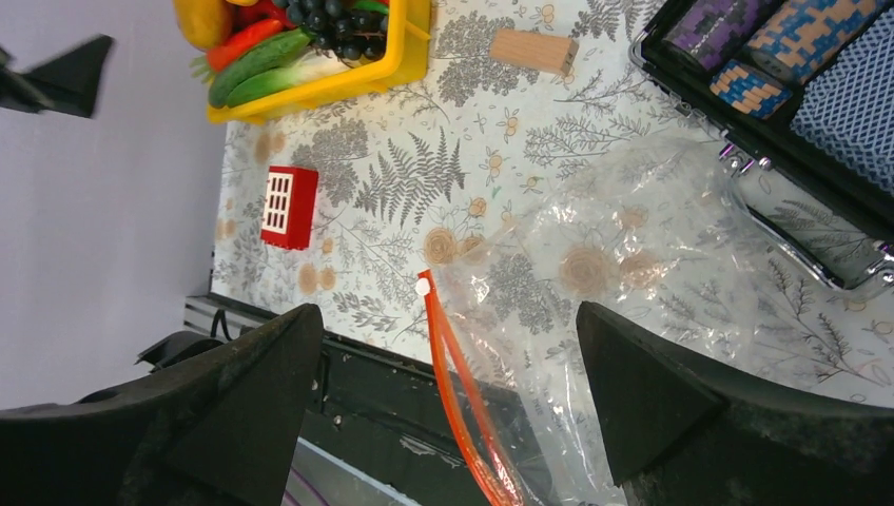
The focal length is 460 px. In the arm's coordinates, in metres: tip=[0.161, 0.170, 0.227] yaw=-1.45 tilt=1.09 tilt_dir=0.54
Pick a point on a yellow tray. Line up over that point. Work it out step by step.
Yellow tray: at (402, 67)
Going straight down, the gripper lands at: (646, 298)
Offset right in the picture: about -0.202 m
Offset up in the picture: about 0.217 m
Picture right, in the arm's axes = (cos(yaw), sin(yaw)) = (cos(-1.45), sin(-1.45)) = (0.121, -0.993)
Picture up, in the arm's axes = (-sin(yaw), cos(yaw)) = (0.993, 0.121)
Move = offset right * picture right + offset up * picture up = -0.202 * (0.121, -0.993) + 0.217 * (0.993, 0.121) = (0.191, 0.227) m
New position = tip + move = (0.161, 0.170) + (0.191, 0.227) = (0.352, 0.397) m
Length of the move = sqrt(0.191^2 + 0.227^2) = 0.297 m
Lined up to begin with (within 0.02 m)? 0.297 >= 0.02, so no
